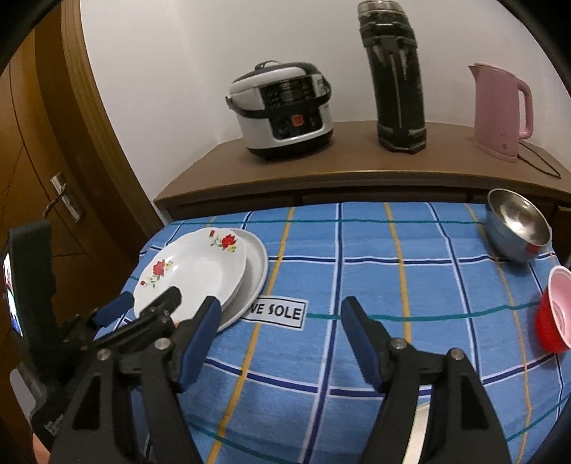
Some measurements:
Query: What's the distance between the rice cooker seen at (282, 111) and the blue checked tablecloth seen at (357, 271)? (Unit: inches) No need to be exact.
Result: 12
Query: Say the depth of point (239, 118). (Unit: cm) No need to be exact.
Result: 40
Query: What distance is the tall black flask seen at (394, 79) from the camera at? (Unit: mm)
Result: 252
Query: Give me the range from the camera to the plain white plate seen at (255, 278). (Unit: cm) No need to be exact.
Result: 28
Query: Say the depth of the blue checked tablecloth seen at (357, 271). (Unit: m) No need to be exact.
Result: 0.25
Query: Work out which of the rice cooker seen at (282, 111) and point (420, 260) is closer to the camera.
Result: point (420, 260)
